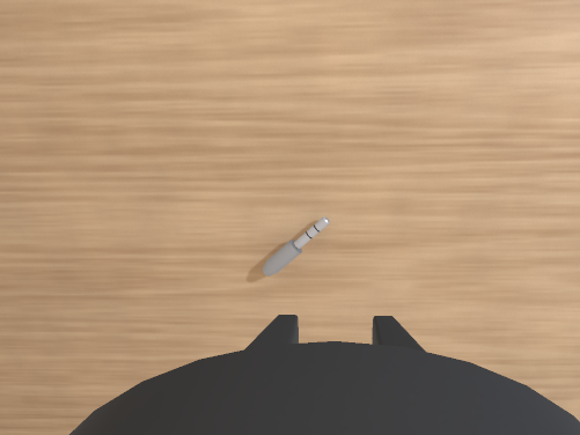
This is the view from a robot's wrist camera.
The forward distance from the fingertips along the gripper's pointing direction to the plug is 169 mm.
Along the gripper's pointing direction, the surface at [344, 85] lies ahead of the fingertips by 182 mm.
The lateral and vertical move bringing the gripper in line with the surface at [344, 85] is 4 mm to the right and 52 mm up.
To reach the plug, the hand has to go left.
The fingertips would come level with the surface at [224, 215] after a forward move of 183 mm.
